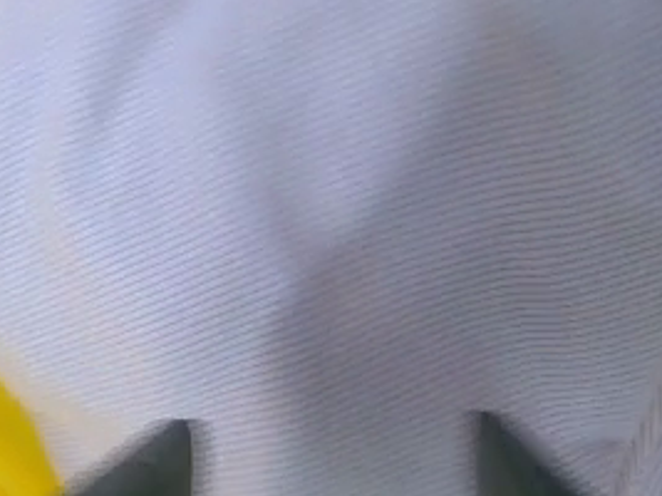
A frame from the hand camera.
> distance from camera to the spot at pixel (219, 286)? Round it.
17 centimetres.
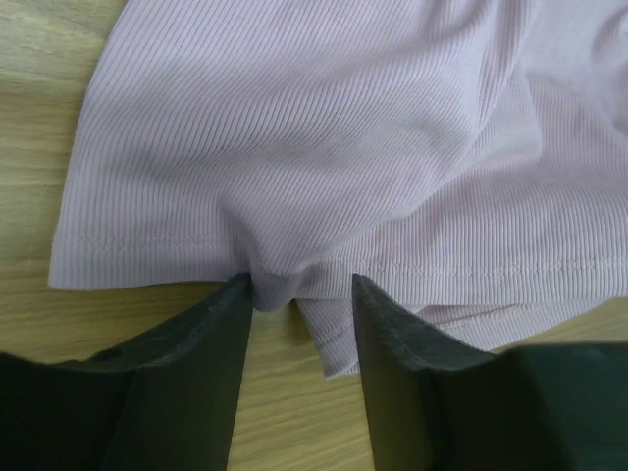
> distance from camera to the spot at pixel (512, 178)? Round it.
19 centimetres.
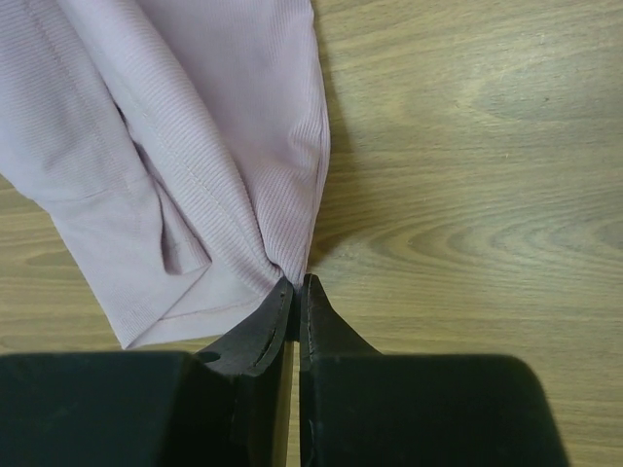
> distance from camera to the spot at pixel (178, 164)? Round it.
17 centimetres.
